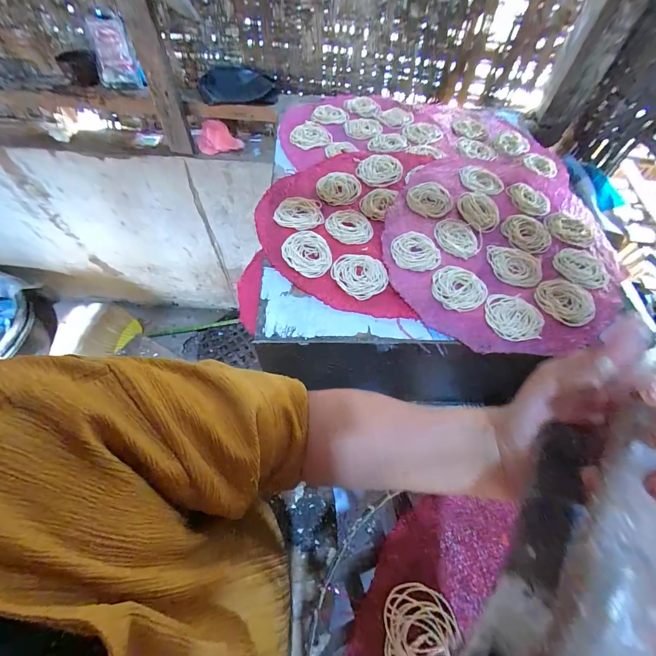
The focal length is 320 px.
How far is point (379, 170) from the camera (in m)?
0.547
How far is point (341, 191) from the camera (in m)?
0.524
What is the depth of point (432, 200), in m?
0.514
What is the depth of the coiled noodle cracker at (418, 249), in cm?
45.9
